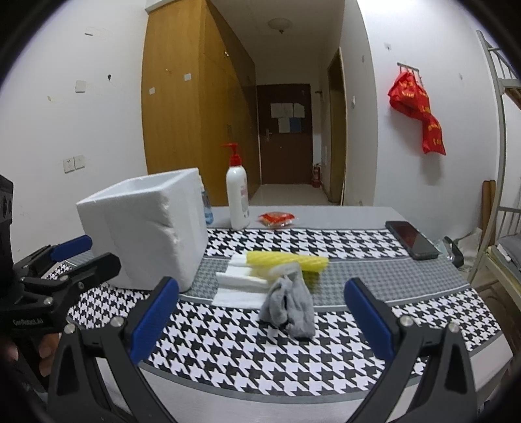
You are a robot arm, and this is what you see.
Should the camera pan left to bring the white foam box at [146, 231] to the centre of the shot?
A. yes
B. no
A. yes
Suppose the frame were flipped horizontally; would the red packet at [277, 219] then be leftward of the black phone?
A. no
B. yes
A. no
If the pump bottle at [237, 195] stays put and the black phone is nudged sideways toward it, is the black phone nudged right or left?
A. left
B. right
A. left
